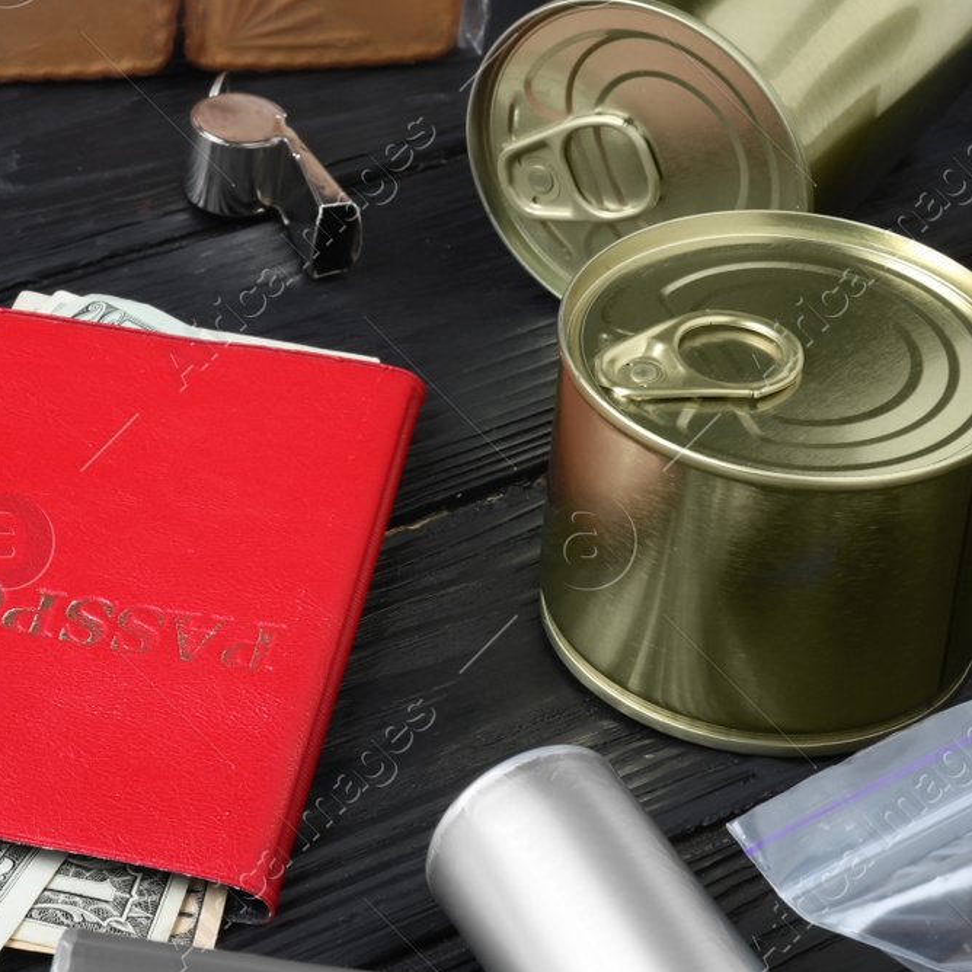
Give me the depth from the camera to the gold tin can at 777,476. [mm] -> 480 millimeters
